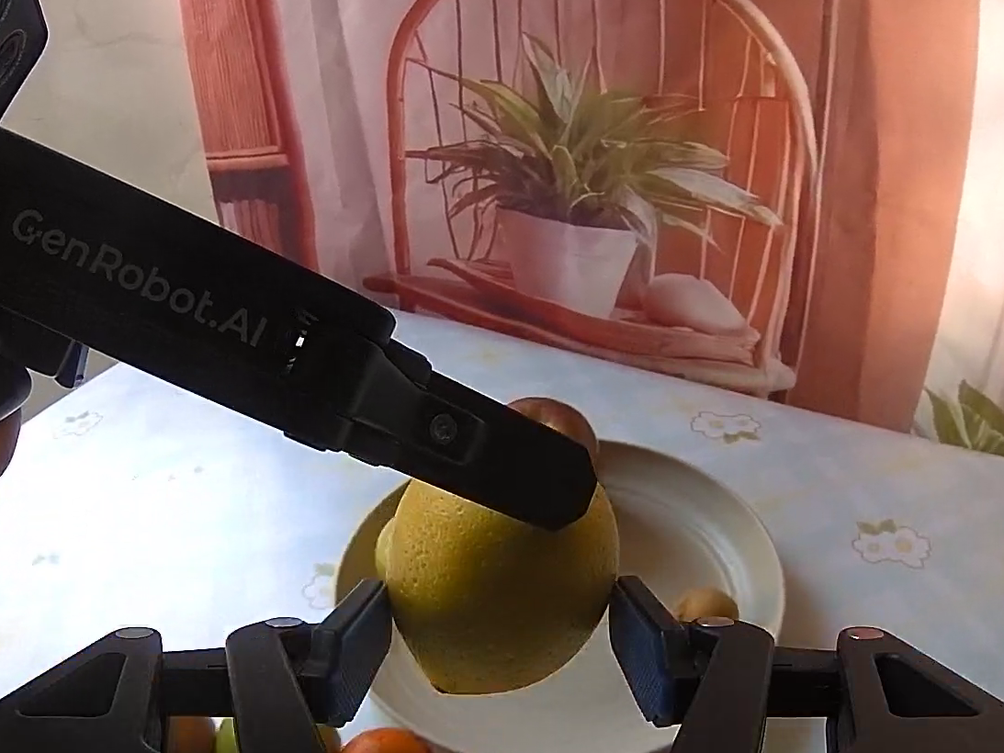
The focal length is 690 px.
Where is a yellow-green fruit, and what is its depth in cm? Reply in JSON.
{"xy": [493, 601], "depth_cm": 12.5}
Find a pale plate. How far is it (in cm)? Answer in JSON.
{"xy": [687, 534], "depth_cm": 32.5}
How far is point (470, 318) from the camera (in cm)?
69.5
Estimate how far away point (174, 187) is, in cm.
94.9
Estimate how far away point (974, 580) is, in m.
0.28
